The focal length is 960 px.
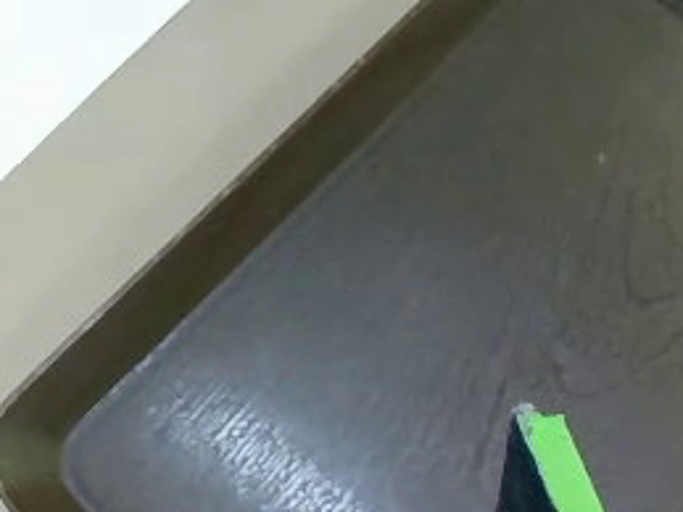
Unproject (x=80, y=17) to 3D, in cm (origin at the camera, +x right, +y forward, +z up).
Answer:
(-13.3, 46.2, 12.1)

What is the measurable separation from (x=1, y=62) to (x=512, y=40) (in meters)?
0.255

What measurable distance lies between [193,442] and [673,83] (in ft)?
0.876

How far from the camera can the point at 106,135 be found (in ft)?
1.430

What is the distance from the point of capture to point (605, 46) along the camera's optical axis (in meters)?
0.431

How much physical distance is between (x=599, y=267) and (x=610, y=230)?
1.8 centimetres

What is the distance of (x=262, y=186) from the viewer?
0.395 metres

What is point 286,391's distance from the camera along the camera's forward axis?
15.04 inches

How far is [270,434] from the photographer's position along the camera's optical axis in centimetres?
37.6

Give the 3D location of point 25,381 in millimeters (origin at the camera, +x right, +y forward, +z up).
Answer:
(-124, 362, -52)

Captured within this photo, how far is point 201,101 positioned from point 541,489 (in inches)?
13.49

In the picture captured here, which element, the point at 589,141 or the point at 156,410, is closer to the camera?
the point at 156,410

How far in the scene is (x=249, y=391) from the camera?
383 mm

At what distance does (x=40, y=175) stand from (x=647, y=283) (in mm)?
278

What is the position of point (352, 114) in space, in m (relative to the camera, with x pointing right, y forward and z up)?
(0.005, 0.410, 0.061)

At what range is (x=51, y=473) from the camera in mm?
370

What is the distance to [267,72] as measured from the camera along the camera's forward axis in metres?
0.443

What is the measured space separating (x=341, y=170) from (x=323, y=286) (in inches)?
2.12

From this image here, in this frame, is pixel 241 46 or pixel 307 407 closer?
pixel 307 407

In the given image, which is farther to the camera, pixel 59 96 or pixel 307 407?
pixel 59 96

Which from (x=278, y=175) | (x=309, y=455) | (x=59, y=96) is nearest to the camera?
(x=309, y=455)

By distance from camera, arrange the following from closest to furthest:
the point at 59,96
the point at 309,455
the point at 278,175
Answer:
the point at 309,455
the point at 278,175
the point at 59,96

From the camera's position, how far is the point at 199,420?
380 millimetres
